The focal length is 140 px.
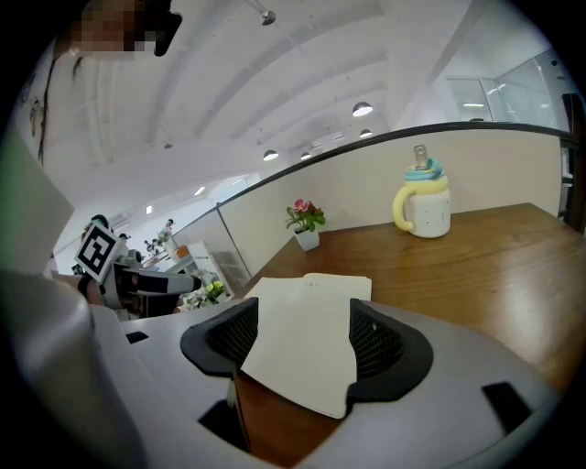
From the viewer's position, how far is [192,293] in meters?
0.646

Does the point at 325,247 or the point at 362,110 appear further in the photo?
the point at 362,110

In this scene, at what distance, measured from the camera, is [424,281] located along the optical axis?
18.0cm

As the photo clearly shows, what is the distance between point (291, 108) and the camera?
331.5 cm

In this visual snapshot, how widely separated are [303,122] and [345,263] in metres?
5.326

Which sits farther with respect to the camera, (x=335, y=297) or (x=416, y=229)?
(x=416, y=229)

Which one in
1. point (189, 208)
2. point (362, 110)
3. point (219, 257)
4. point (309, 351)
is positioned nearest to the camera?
point (309, 351)

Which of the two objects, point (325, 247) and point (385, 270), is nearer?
point (385, 270)

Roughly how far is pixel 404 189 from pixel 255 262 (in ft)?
2.729

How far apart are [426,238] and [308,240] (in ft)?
1.054

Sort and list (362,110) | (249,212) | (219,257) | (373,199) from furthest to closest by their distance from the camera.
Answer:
(362,110) > (219,257) > (249,212) > (373,199)

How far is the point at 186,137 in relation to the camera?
2682 mm

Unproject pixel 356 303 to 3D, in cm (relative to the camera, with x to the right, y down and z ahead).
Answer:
(3.6, 4.5, 7.9)

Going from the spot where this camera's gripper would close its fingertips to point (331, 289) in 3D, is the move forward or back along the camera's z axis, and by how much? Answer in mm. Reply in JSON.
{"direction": "forward", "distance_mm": 130}

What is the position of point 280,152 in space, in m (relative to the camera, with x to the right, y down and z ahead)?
(-0.803, -3.340, 5.270)

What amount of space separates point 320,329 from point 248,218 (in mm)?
646

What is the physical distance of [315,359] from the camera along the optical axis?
136mm

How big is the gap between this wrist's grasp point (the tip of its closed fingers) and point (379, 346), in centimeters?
7.3

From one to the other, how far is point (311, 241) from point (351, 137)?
5.561m

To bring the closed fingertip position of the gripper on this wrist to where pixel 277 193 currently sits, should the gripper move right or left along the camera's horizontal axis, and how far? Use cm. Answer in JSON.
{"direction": "left", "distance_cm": 8.4}

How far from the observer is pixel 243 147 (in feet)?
14.318

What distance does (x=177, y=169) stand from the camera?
278.8 cm

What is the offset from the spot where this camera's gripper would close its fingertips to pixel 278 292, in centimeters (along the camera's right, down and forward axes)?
(-3.9, 7.9, 18.1)

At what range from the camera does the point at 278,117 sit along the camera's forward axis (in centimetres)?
357.6

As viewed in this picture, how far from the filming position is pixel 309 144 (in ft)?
16.917

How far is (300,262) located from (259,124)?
4.871 metres

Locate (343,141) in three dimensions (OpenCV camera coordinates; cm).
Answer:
(167.7, -349.0, 461.4)
